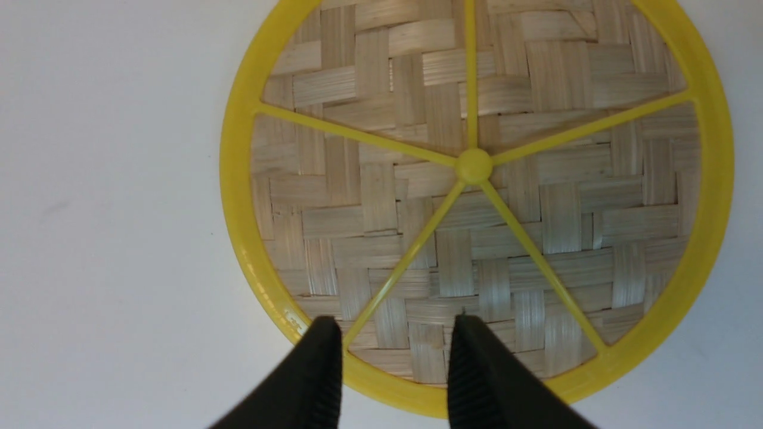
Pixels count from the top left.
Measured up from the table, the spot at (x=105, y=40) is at 0.0 in.
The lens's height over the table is 9.7 in.
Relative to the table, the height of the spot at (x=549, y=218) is 1.1 in.
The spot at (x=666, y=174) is 0.7 in above the table.
